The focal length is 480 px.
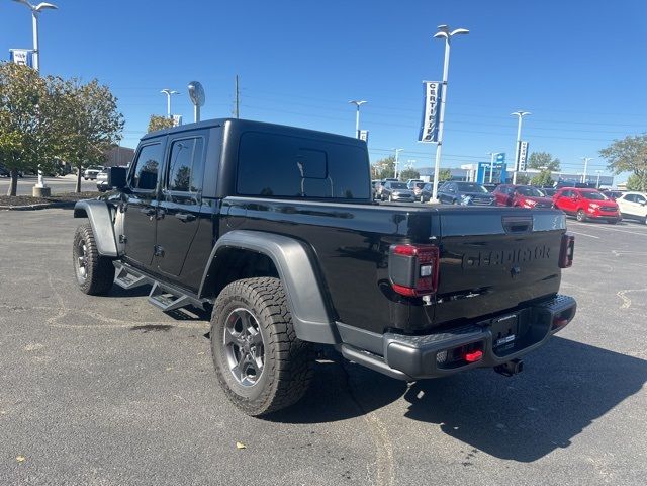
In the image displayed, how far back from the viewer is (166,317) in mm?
5312

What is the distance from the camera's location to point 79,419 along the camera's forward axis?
3084mm

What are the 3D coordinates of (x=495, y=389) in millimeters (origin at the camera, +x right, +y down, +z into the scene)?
(1393, 1180, 3855)

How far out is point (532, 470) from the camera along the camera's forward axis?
276 cm

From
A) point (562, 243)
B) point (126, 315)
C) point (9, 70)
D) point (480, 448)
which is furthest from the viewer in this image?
point (9, 70)

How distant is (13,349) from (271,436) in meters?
2.67

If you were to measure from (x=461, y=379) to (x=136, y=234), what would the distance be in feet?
11.5

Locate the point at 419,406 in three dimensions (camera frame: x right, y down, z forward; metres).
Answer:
(0.71, 1.21, 3.52)

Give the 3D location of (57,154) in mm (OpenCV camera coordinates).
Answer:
(-9412, -3125, 16859)

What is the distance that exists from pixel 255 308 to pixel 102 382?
1.49 meters

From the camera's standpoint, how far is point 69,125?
56.9 ft

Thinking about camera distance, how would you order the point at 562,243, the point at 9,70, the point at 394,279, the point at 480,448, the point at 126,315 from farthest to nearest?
the point at 9,70 > the point at 126,315 > the point at 562,243 > the point at 480,448 > the point at 394,279

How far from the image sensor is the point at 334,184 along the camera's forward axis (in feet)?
15.0

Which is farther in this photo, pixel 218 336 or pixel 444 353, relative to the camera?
pixel 218 336

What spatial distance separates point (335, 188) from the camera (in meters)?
4.57

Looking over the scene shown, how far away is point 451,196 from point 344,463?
79.1ft

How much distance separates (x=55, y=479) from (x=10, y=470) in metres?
0.28

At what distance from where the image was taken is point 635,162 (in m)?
57.2

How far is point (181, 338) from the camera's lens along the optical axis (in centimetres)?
465

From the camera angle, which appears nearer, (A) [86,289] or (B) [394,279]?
(B) [394,279]

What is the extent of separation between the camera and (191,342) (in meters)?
4.55

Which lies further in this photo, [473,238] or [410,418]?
[410,418]

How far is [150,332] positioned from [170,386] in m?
1.32
